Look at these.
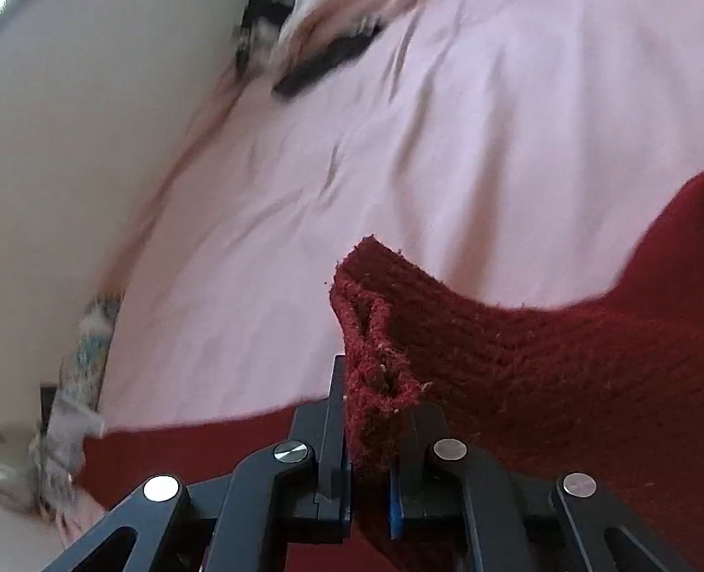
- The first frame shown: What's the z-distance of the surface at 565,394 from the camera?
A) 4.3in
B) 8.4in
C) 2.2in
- A) 4.3in
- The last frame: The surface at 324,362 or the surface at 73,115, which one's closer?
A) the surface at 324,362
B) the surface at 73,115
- A) the surface at 324,362
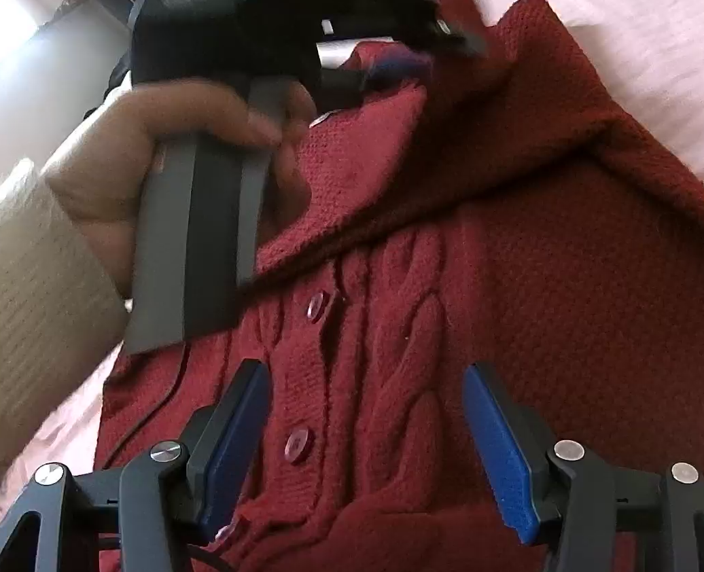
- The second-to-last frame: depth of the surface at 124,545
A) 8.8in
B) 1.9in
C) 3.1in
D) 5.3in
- B) 1.9in
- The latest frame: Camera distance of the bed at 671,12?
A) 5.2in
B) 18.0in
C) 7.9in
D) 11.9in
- C) 7.9in
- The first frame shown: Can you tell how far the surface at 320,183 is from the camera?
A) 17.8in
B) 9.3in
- A) 17.8in
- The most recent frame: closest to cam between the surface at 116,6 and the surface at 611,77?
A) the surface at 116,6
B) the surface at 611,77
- B) the surface at 611,77
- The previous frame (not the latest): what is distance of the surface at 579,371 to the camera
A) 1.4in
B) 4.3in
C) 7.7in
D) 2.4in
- B) 4.3in
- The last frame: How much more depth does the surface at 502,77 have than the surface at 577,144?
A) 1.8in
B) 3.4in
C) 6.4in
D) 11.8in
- A) 1.8in
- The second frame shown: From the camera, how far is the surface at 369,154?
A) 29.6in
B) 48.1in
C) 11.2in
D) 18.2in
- C) 11.2in
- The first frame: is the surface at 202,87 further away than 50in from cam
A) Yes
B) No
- B) No
